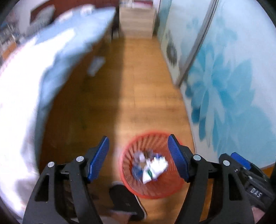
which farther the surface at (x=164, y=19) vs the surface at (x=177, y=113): surface at (x=164, y=19)
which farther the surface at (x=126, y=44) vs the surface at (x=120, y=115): surface at (x=126, y=44)
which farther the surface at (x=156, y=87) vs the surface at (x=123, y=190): surface at (x=156, y=87)
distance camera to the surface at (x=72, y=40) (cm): 31.1
